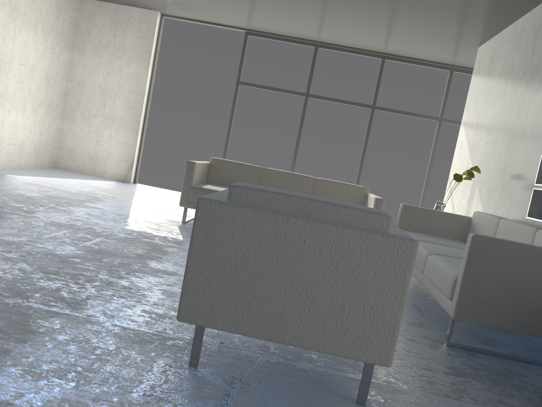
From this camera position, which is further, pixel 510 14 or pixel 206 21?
pixel 206 21

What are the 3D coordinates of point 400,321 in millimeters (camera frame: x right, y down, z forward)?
(427, 390, 1549)

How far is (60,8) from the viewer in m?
6.38

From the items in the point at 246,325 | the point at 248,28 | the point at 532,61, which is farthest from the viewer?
the point at 248,28

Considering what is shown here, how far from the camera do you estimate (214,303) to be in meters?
1.60

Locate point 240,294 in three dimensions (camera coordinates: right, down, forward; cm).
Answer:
(-10, 31, 159)

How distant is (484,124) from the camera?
15.9 feet

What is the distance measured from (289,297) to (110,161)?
5946 millimetres

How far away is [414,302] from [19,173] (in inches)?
194

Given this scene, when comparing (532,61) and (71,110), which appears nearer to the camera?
(532,61)

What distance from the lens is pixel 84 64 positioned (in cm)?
684

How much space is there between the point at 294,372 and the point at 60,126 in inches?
250

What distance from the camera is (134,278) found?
251 cm

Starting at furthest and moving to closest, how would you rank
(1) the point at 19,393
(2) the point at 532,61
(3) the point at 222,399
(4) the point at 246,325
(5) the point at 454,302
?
1. (2) the point at 532,61
2. (5) the point at 454,302
3. (4) the point at 246,325
4. (3) the point at 222,399
5. (1) the point at 19,393

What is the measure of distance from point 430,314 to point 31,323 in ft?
7.35

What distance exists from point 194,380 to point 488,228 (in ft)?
9.27

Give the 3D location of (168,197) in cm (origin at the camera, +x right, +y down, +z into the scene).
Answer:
(-134, -7, 612)

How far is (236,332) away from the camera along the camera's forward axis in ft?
5.25

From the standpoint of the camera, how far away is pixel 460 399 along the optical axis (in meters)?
1.80

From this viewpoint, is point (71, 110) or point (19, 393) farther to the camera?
point (71, 110)

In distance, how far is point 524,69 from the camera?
13.5 feet

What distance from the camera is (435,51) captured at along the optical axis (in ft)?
19.8

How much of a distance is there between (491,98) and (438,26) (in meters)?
1.01
